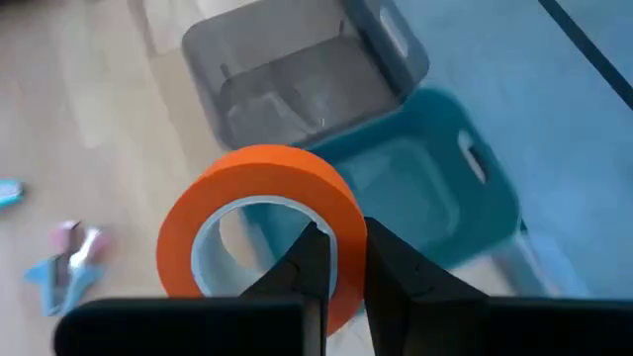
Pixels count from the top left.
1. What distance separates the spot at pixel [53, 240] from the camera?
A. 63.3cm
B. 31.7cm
B
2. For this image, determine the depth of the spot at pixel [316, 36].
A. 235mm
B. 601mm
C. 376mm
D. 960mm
C
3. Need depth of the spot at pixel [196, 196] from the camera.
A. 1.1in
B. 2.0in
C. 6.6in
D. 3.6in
D
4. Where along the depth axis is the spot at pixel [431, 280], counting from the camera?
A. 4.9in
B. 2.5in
B
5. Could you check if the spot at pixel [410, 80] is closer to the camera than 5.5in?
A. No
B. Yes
A
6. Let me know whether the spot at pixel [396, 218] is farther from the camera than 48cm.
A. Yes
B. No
B
